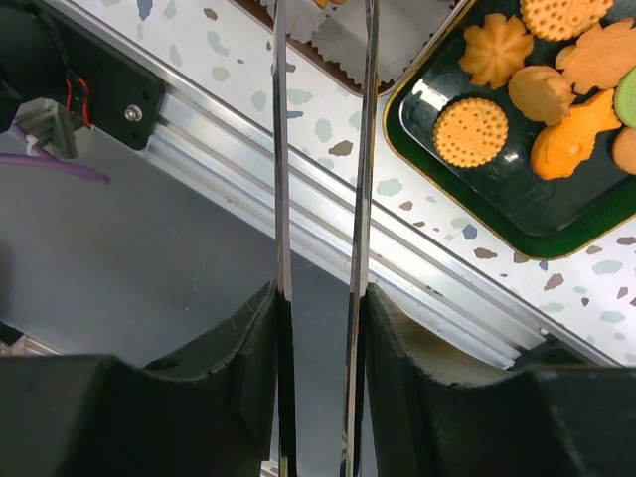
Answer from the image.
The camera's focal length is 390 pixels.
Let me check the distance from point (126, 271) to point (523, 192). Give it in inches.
16.2 inches.
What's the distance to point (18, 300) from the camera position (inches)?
20.9 inches.
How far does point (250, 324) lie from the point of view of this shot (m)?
0.100 meters.
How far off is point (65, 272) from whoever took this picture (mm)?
472 millimeters.
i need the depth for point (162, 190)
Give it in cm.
36.7 centimeters.
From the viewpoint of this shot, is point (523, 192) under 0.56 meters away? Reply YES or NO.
YES.
